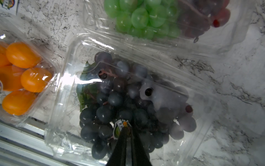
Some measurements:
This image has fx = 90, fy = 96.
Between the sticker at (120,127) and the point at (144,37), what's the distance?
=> 99 millimetres
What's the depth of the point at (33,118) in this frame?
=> 160 millimetres
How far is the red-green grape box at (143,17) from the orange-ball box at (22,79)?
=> 168 millimetres
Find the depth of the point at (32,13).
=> 140 millimetres
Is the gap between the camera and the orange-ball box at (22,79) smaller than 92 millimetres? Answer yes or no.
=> no
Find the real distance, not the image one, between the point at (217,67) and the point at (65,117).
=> 293 millimetres
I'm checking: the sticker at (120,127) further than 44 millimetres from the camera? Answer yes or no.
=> yes
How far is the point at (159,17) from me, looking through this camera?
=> 97 millimetres
